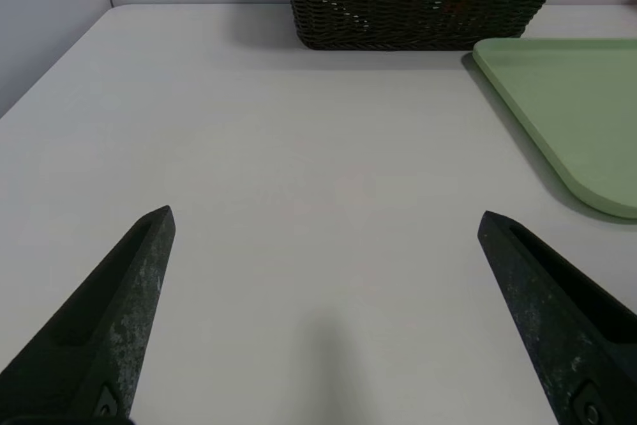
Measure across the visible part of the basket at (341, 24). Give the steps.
Actual size ≈ 23.3 cm
Edges: (295, 25), (526, 25)
Size in pixels = 526 - 295 = 231 px
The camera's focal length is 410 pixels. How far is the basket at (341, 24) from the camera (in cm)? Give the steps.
Depth = focal length · actual size / size in pixels = 410 · 23.3 / 231 = 41.4 cm
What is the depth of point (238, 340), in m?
0.192
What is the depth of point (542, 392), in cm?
17.3
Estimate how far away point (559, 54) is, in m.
0.421
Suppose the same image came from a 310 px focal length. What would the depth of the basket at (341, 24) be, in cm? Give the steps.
Depth = focal length · actual size / size in pixels = 310 · 23.3 / 231 = 31.3 cm
